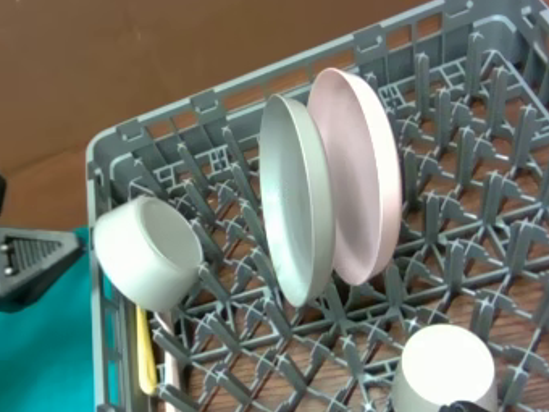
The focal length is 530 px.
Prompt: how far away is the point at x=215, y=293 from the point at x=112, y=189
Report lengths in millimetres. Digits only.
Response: 193

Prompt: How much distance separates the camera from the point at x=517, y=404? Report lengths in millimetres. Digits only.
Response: 435

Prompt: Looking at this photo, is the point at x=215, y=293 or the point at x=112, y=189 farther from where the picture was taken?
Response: point at x=112, y=189

